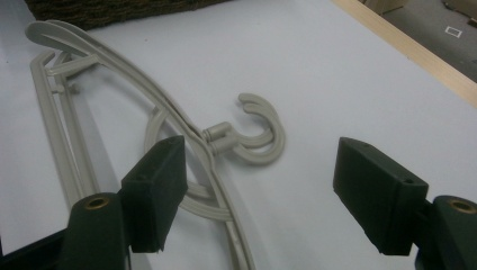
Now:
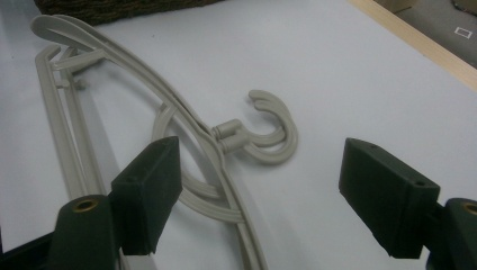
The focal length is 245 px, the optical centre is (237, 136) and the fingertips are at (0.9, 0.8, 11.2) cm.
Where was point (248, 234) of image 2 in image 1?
[236, 231]
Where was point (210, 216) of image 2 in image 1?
[201, 215]
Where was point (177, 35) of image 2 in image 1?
[169, 39]
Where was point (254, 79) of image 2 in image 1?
[244, 82]
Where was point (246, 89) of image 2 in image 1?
[236, 92]
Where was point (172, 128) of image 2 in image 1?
[164, 131]
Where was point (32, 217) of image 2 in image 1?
[31, 223]
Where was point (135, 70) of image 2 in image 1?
[128, 74]
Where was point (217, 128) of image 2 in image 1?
[208, 131]
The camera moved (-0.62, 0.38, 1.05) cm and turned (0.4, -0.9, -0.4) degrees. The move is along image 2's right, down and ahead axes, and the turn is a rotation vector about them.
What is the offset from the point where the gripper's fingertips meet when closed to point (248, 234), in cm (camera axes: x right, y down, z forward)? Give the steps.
In image 1: (236, 231)
Lens distortion: small
With the camera's turn undone = (236, 231) rotated by (-0.4, 0.9, 0.4) degrees = (239, 233)
Parallax in x = 239 − 248 = -9 px, too small to triangulate
Depth by eye ≈ 18.3 cm
Right of the camera = (x − centre x) × depth ÷ focal length = (248 − 237) × 18.3 ÷ 245 = 0.8 cm
Down from the camera = (y − centre y) × depth ÷ focal length = (234 − 136) × 18.3 ÷ 245 = 7.3 cm
From the fingertips = (right, down, depth) − fingertips = (0.8, 7.3, 18.3) − (0.9, 0.8, 11.2) = (-0.1, 6.5, 7.1) cm
Is that point where the fingertips would close? no
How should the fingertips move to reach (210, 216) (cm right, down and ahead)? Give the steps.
In image 1: (201, 215)
Lens distortion: small
With the camera's turn undone = (201, 215) rotated by (-0.4, 0.9, 0.4) degrees = (204, 216)
Parallax in x = 204 − 210 = -6 px, too small to triangulate
Depth by eye ≈ 18.6 cm
Right of the camera = (x − centre x) × depth ÷ focal length = (210 − 237) × 18.6 ÷ 245 = -2.0 cm
Down from the camera = (y − centre y) × depth ÷ focal length = (216 − 136) × 18.6 ÷ 245 = 6.1 cm
From the fingertips = (right, down, depth) − fingertips = (-2.0, 6.1, 18.6) − (0.9, 0.8, 11.2) = (-2.9, 5.3, 7.4) cm
Is that point where the fingertips would close? no
